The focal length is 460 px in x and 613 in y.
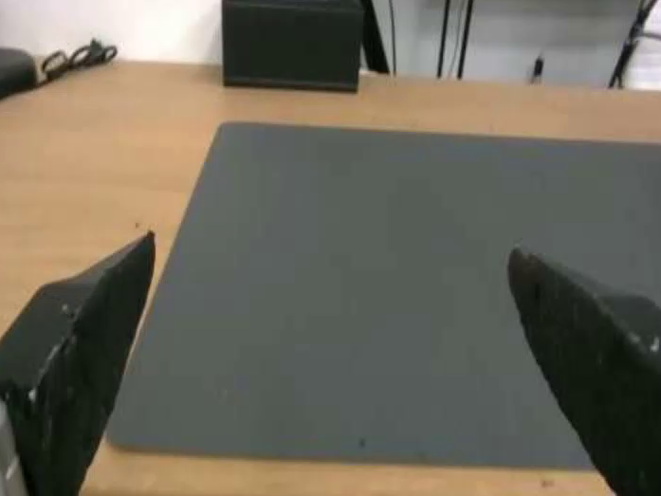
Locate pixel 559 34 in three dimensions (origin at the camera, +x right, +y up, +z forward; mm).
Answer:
(1433, 1008, 3025)

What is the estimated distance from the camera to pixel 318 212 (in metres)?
0.390

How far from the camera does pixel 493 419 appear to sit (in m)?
0.240

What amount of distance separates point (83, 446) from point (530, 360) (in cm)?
25.1

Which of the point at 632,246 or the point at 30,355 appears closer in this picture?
the point at 30,355

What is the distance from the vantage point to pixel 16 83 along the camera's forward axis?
0.587m

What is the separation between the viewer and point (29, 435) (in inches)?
2.76

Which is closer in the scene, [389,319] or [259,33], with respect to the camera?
[389,319]

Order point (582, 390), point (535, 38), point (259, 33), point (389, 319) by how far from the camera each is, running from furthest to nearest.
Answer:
point (535, 38), point (259, 33), point (389, 319), point (582, 390)

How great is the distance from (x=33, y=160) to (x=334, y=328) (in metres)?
0.353

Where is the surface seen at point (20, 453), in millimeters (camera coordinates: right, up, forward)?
(-51, -25, 70)

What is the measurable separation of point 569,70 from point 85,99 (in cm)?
320.6

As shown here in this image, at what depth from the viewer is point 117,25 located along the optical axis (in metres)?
0.752

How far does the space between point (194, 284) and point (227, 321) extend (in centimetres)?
3.9

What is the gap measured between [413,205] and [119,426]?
0.284 meters

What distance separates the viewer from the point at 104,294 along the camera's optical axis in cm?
9.5

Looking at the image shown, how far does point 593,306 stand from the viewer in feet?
0.315

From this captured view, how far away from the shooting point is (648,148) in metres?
0.579

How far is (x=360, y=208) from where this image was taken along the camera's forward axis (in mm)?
405

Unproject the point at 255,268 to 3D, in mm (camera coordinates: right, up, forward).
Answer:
(-53, -11, 322)

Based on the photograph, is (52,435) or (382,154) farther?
(382,154)

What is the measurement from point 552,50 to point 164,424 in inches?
132.51

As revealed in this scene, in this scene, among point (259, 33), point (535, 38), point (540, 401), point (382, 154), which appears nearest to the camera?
point (540, 401)
